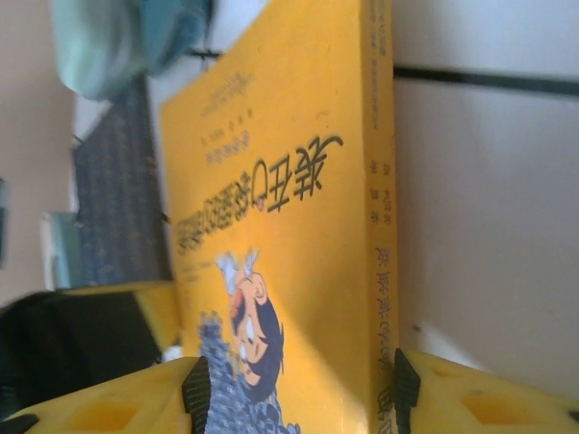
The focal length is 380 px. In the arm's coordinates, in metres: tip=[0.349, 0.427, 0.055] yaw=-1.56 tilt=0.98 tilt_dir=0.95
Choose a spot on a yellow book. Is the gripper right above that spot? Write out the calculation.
Yellow book: at (271, 192)
Going straight down, the gripper lands at: (331, 366)
Offset right in the picture ≈ -0.023 m
Offset up in the picture ≈ 0.049 m
Picture right, in the arm's axes = (cos(yaw), sin(yaw)) = (cos(-1.56), sin(-1.56)) = (0.011, -1.000)
Picture up, in the arm's axes = (-sin(yaw), cos(yaw)) = (1.000, 0.011)
Move = offset right × picture right + offset up × picture up = -0.023 × (0.011, -1.000) + 0.049 × (1.000, 0.011) = (0.049, 0.024) m
New position = tip + move = (0.349, 0.427) + (0.049, 0.024) = (0.398, 0.451) m
Length of the move = √(0.049² + 0.024²) = 0.055 m
Lined up (within 0.02 m)? 0.055 ≥ 0.02, so no
